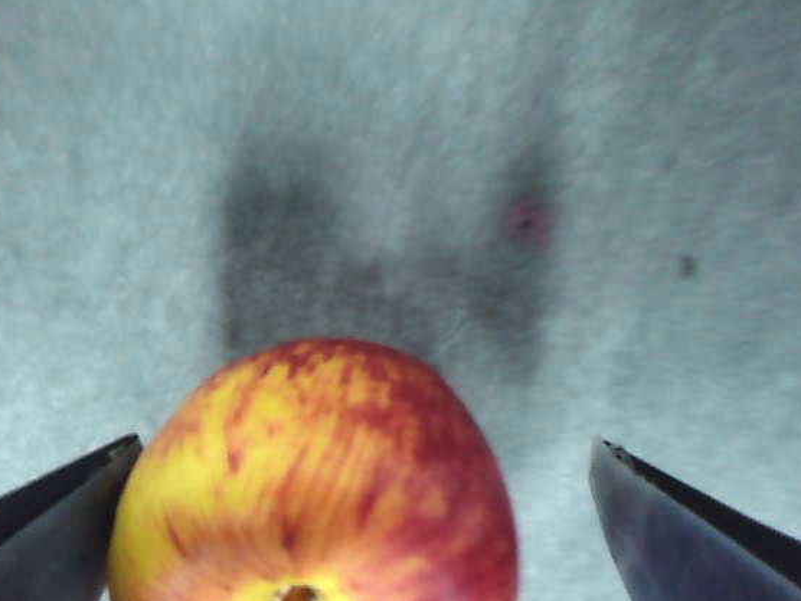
**left/right distance from the fingertips to the apple seen at (320,496)**
0.9cm to the left

